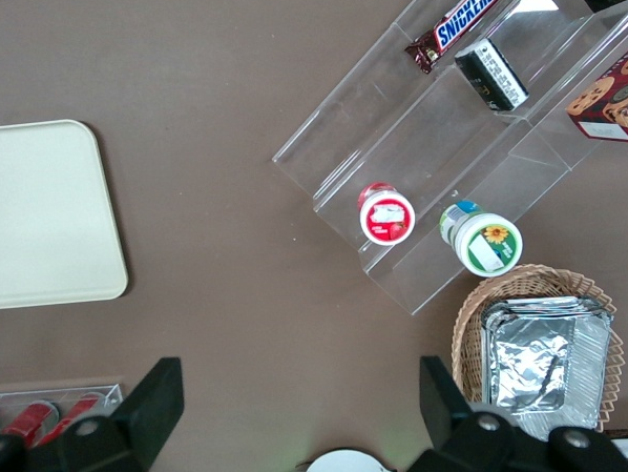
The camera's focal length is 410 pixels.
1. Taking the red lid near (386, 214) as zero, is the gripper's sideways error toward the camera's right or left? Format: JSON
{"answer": "left"}
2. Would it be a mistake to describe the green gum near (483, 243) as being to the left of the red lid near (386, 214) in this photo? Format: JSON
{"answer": "yes"}
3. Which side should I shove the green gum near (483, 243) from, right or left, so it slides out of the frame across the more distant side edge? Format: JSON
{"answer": "right"}
